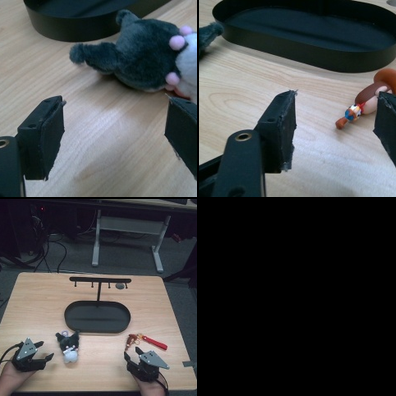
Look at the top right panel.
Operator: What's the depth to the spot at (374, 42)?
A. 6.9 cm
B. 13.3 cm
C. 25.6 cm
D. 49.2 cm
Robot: C. 25.6 cm
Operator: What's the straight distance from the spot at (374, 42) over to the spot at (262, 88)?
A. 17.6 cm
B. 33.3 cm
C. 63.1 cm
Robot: A. 17.6 cm
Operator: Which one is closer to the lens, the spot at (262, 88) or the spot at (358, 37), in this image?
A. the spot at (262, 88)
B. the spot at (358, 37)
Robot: A. the spot at (262, 88)
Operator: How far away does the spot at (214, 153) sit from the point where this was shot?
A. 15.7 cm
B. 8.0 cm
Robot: A. 15.7 cm
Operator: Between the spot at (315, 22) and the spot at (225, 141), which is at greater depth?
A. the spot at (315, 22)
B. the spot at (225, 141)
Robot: A. the spot at (315, 22)
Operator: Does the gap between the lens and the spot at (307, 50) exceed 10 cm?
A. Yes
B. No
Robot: A. Yes
